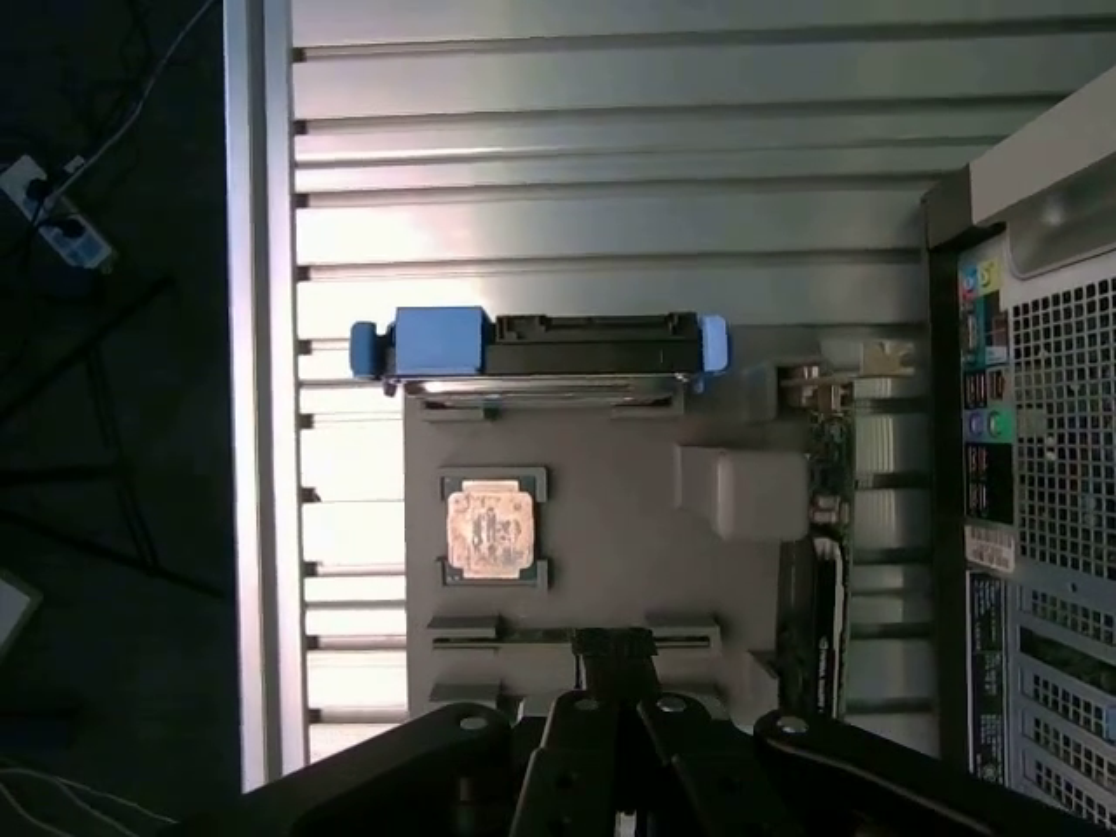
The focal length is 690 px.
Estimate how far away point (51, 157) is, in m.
1.20
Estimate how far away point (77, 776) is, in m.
1.21
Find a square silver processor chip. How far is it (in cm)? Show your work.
Pixel: (490, 515)
Edge pixels: (490, 480), (490, 578)
Size in pixels = 578 - 480 = 98 px
Physical size ≈ 4.9 cm
Distance = focal length · physical size / size in pixels = 690 · 4.9 / 98 = 34.5 cm
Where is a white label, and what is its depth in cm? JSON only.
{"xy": [989, 548], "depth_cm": 32.0}
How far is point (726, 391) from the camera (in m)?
0.35
